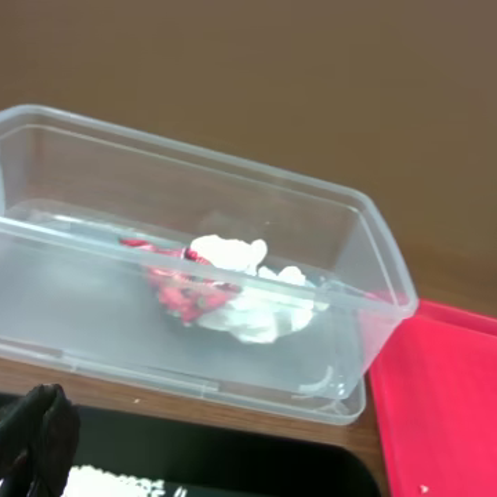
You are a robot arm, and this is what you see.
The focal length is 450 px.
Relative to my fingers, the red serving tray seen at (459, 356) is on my right.
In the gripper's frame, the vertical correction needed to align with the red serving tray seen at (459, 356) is 0.204 m down.
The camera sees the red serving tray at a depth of 0.421 m.
